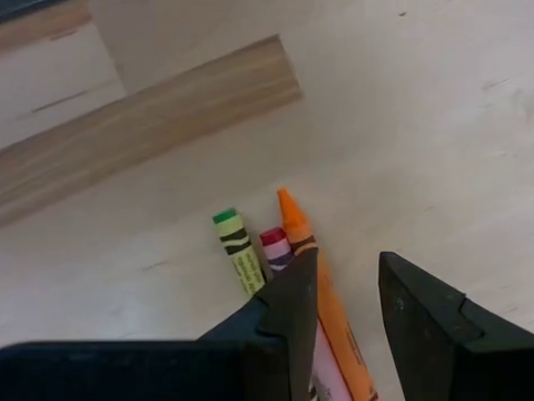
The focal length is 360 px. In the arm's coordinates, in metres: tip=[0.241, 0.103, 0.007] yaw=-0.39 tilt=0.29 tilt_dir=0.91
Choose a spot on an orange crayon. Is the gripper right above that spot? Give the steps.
Orange crayon: at (299, 235)
Spot straight below the gripper: (342, 255)
Error right in the picture ~ -0.015 m
Error up in the picture ~ 0.009 m
Picture right, in the arm's axes = (cos(yaw), sin(yaw)) = (cos(-0.39), sin(-0.39)) = (0.925, -0.380)
Picture up, in the arm's axes = (-sin(yaw), cos(yaw)) = (0.380, 0.925)
Move = error right * picture right + error up * picture up = -0.015 * (0.925, -0.380) + 0.009 * (0.380, 0.925) = (-0.010, 0.014) m
New position = tip + move = (0.241, 0.103) + (-0.010, 0.014) = (0.231, 0.117) m
Length of the move = sqrt((-0.010)**2 + 0.014**2) = 0.017 m
Lined up (within 0.02 m)? 0.017 < 0.02, so yes
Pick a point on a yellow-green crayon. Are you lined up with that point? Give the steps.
Yellow-green crayon: at (236, 240)
Spot straight below the gripper: (342, 255)
Error right in the picture ~ -0.035 m
Error up in the picture ~ 0.007 m
Picture right, in the arm's axes = (cos(yaw), sin(yaw)) = (cos(-0.39), sin(-0.39)) = (0.925, -0.380)
Picture up, in the arm's axes = (-sin(yaw), cos(yaw)) = (0.380, 0.925)
Move = error right * picture right + error up * picture up = -0.035 * (0.925, -0.380) + 0.007 * (0.380, 0.925) = (-0.030, 0.020) m
New position = tip + move = (0.241, 0.103) + (-0.030, 0.020) = (0.211, 0.123) m
Length of the move = sqrt((-0.030)**2 + 0.020**2) = 0.036 m
Lined up (within 0.02 m)? 0.036 >= 0.02, so no
